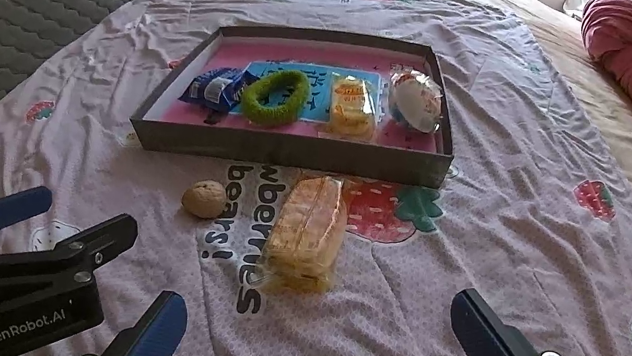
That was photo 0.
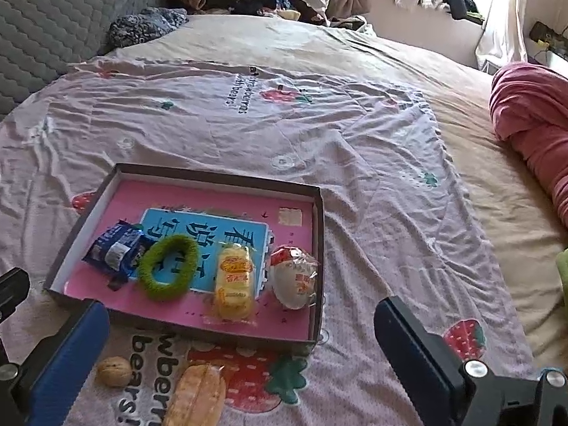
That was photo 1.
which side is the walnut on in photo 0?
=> left
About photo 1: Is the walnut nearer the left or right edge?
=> left
